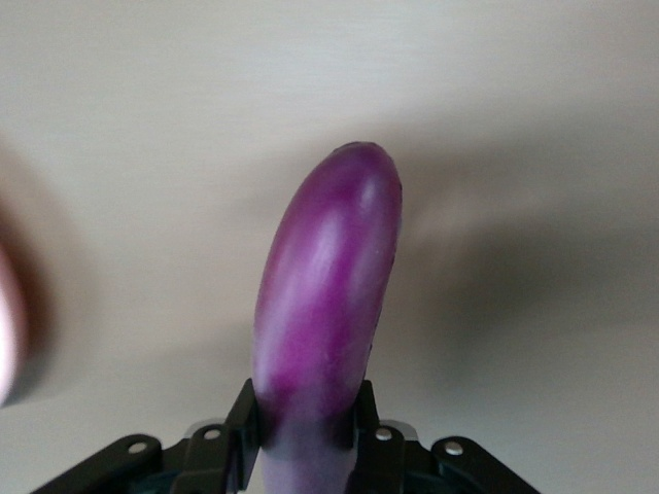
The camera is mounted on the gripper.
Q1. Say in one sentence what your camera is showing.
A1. A shiny purple eggplant is held between two black gripper fingers in front of a plain, pale surface.

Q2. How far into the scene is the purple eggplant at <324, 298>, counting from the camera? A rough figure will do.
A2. 11 cm.

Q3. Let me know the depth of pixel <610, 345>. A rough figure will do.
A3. 19 cm.

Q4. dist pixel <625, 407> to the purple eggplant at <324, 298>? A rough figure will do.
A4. 19 cm.

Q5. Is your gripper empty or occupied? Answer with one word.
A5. Occupied

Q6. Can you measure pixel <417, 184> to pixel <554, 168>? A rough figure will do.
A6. 6 cm.

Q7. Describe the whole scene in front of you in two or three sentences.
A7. My black gripper fingers are holding a glossy purple eggplant whose colour fades to a paler shade near the fingers. Behind it is a plain, pale surface with soft shadows. A blurry pinkish shape is partly visible at the left edge.

